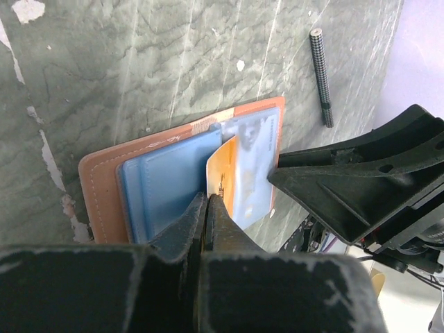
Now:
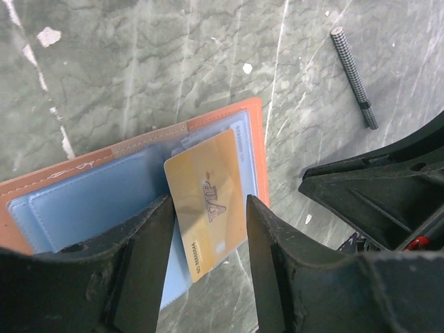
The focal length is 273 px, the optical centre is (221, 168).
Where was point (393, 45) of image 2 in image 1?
[350, 49]
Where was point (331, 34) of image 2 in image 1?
[310, 35]
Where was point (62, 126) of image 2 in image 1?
[42, 130]
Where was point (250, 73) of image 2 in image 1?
[242, 71]
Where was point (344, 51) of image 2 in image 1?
[319, 53]
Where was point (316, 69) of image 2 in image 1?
[295, 69]
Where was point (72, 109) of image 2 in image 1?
[56, 108]
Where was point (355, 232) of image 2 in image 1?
[305, 220]
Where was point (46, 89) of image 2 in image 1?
[22, 81]
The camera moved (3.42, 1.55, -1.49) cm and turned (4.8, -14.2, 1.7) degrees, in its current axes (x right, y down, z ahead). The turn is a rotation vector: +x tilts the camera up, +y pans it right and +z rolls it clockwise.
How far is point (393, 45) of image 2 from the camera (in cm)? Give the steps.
In image 1: (350, 49)
Lens distortion: small
Without the rotation = (350, 49) rotated by (-4.8, 14.2, -1.7) degrees = (435, 53)
Disparity in x = 435 - 393 = 42 px
Pixels from centre = 435 - 221 = 214 px
Depth = (focal length * move right - pixels from centre * move ahead) / disparity = (273 * 3.42 - 214 * (-1.49)) / 42 = (933.66 - (-318.86)) / 42 = 1252.52 / 42 = 29.8 cm
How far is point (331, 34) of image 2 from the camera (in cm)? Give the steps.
In image 1: (310, 35)
Lens distortion: small
Without the rotation = (310, 35) rotated by (-4.8, 14.2, -1.7) degrees = (384, 45)
Disparity in x = 384 - 331 = 53 px
Pixels from centre = 384 - 221 = 163 px
Depth = (focal length * move right - pixels from centre * move ahead) / disparity = (273 * 3.42 - 163 * (-1.49)) / 53 = (933.66 - (-242.87)) / 53 = 1176.53 / 53 = 22.2 cm
